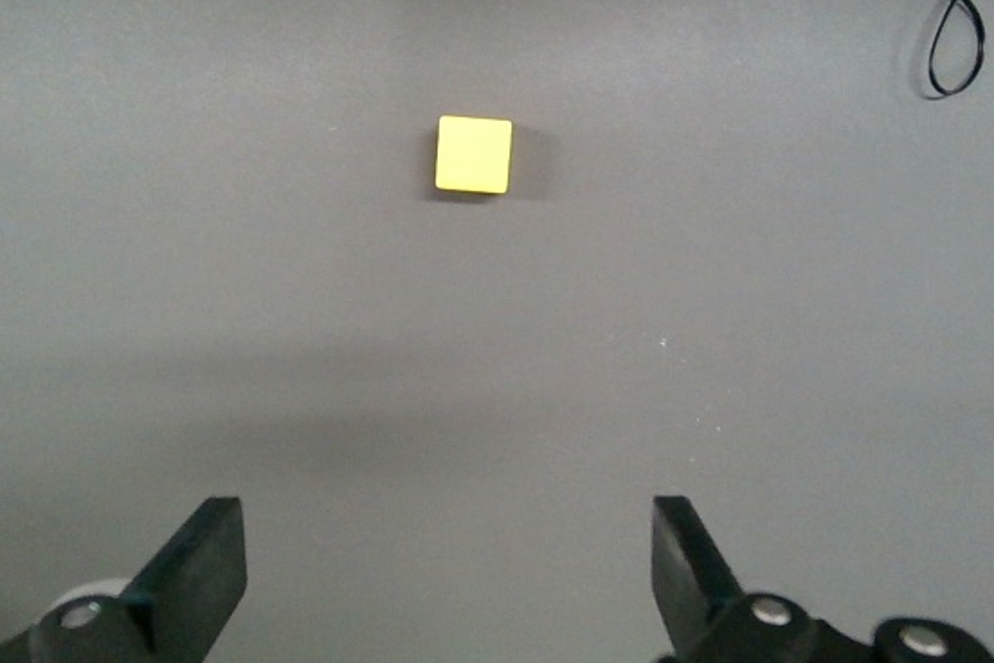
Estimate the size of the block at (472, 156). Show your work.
Physical size ~ 5.1 cm
Opposite edges: (470, 192), (476, 118)
Size in pixels = sqrt((476 - 470)**2 + (192 - 118)**2) = 74 px
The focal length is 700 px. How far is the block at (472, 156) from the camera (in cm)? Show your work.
Depth = focal length * physical size / size in pixels = 700 * 5.1 / 74 = 48.2 cm
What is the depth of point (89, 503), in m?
0.606
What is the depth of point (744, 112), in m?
0.522
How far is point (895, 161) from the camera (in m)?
0.524
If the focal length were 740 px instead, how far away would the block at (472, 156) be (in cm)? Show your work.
Depth = focal length * physical size / size in pixels = 740 * 5.1 / 74 = 51.0 cm
